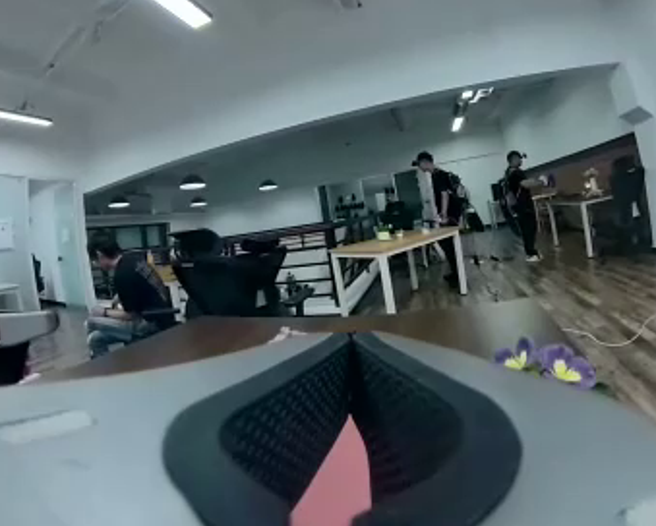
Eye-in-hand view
Q1. How far does the camera sit from the point at [165, 209]?
[A] 1.26 metres
[B] 2.61 metres
[C] 5.40 metres
[D] 11.18 metres
A1. C

Q2. As seen in the photo, which lies farther from the camera: the point at [378, 184] or the point at [126, 263]?
[A] the point at [126, 263]
[B] the point at [378, 184]
A2. B

Q3. Compared with the point at [620, 182], is the point at [455, 157] farther from the camera?
[A] No
[B] Yes
A3. B

Q4. Has the point at [113, 157] got more than 2 metres of space between it and the camera?
[A] Yes
[B] No
A4. A

Q5. What's the as-the-crow-flies distance from the point at [165, 209] to the point at [126, 263]?
[A] 7.34 metres
[B] 4.27 metres
[C] 2.49 metres
A5. B

Q6. Compute the depth of the point at [122, 292] in camera coordinates.
[A] 3.75 metres
[B] 18.15 metres
[C] 8.25 metres
[D] 1.71 metres
A6. D

